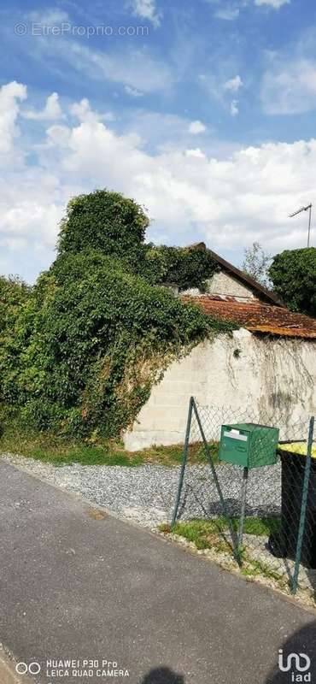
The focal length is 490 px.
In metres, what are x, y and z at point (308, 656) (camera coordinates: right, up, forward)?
(1.06, -2.21, 3.46)

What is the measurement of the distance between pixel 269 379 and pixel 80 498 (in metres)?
5.85

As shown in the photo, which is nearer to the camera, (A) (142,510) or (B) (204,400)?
(A) (142,510)

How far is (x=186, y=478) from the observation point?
8.26m

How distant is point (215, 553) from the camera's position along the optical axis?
16.6ft

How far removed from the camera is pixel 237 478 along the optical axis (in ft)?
28.1

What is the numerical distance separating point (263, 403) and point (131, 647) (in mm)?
8078

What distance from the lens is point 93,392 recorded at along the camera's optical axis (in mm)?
9664

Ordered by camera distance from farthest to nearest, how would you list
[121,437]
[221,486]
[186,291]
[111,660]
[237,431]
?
[186,291], [121,437], [221,486], [237,431], [111,660]

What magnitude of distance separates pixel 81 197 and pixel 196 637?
516 inches

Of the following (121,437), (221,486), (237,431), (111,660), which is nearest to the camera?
(111,660)

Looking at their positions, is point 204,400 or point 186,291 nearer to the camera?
point 204,400

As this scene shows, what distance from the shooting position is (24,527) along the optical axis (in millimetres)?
5703

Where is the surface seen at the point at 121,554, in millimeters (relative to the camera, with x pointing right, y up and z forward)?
(-368, -2155, 4992)

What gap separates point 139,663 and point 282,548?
2.13 metres

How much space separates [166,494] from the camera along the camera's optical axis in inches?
282

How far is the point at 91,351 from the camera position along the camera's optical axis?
984 cm

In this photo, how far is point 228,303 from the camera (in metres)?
13.5

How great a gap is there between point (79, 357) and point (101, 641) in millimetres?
6540

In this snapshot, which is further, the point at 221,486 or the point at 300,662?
the point at 221,486

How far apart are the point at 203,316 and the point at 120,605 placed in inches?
272

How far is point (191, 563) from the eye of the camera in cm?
482

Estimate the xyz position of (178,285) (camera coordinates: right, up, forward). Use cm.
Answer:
(74, 197, 1728)
